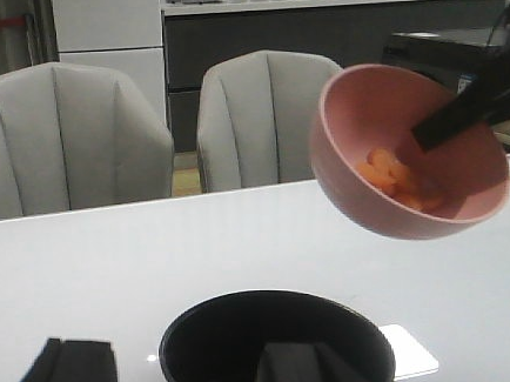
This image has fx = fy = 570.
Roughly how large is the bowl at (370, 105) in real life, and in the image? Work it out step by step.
Real size ≈ 13.0 cm
Edge pixels: (312, 129), (509, 184)
Apparent size = √((509 - 312)² + (184 - 129)²) = 205 px
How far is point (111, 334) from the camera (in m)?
0.61
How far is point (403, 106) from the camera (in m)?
0.41
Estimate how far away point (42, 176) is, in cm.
134.5
